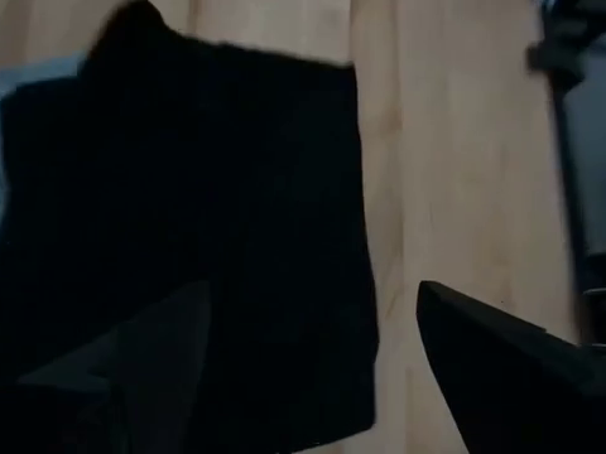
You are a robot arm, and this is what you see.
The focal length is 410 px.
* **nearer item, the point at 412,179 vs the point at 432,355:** point at 432,355
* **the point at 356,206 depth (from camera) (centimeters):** 32
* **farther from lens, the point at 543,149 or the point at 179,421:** point at 543,149
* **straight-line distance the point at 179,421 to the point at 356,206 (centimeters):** 26
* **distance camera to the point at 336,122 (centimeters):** 34
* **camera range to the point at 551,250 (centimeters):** 35
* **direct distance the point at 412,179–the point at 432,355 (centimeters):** 26
